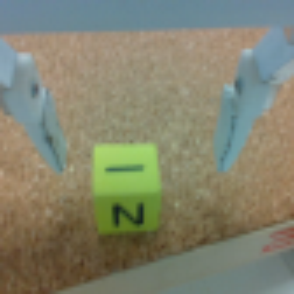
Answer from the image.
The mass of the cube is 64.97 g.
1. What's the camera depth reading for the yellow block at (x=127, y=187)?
~186 millimeters
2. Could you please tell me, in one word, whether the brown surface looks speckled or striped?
Speckled
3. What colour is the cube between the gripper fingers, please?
Bright yellow-green
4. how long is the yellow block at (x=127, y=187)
~49 millimeters
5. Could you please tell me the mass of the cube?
The cube has a mass of 64.97 g.
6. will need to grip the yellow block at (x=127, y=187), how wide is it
~32 millimeters
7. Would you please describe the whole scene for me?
A small, bright block with dark markings sits on a brown, speckled surface. Two pale gripper fingers reach in from the left and right, on either side of the block. A light-coloured strip with some red markings runs across the lower right corner.
